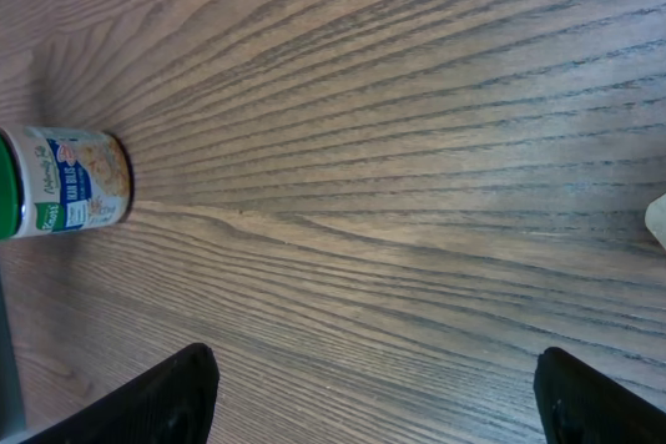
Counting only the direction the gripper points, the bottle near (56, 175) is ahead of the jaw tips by 15.0 centimetres.
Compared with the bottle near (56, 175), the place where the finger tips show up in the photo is lower.
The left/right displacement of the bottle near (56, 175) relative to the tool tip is 19.0 centimetres left.
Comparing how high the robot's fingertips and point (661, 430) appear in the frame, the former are higher.
